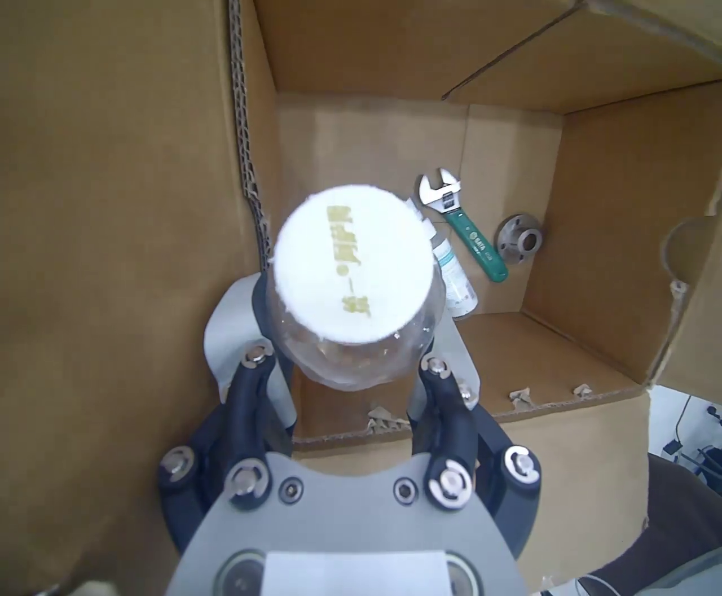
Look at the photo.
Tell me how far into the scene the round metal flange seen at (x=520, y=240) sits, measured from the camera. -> 298 mm.
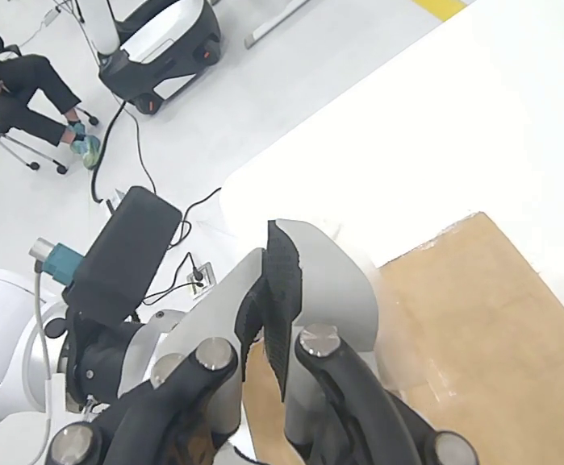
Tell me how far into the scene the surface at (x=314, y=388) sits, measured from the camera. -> 82 mm.
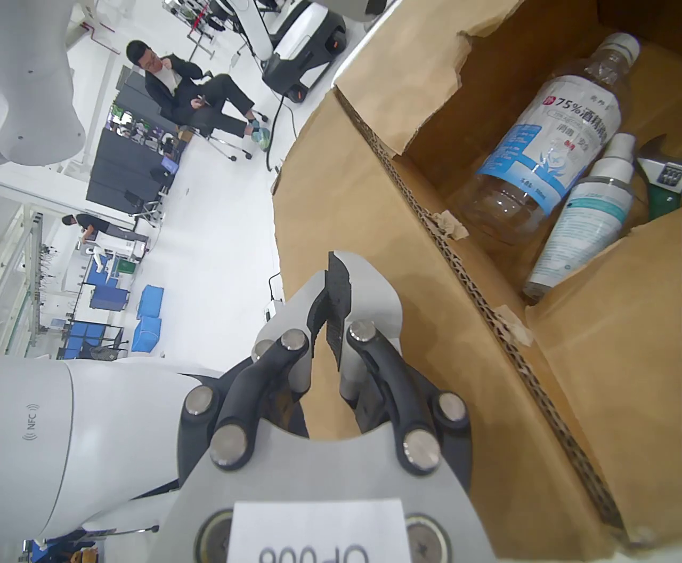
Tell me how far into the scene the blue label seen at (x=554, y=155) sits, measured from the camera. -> 169 mm.
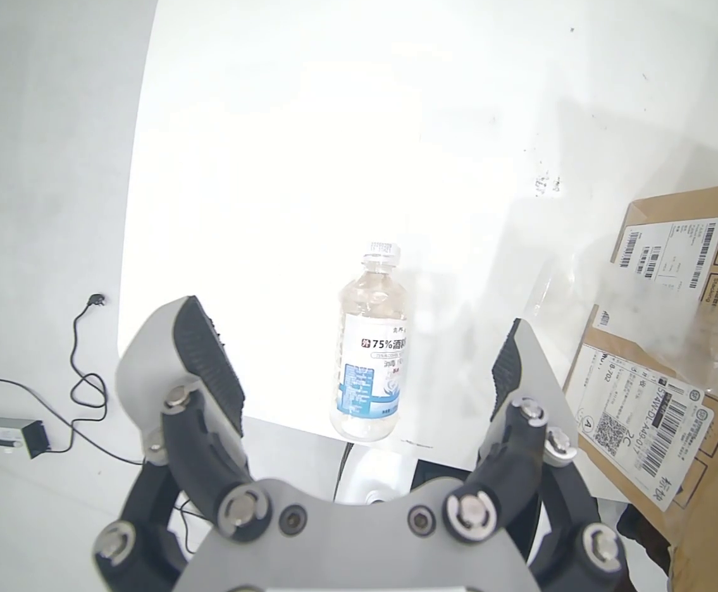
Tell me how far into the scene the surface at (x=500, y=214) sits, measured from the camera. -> 291 mm.
